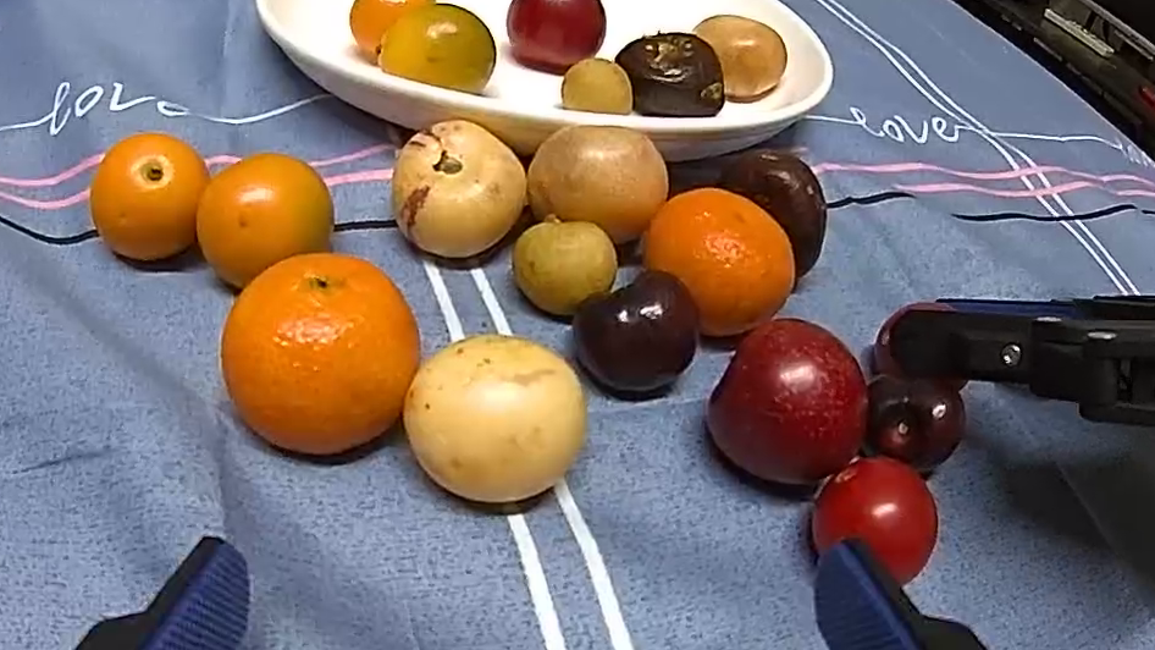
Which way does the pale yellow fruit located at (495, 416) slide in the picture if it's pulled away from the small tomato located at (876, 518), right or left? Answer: left
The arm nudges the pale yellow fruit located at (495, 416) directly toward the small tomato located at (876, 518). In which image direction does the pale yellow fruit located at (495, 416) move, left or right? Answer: right
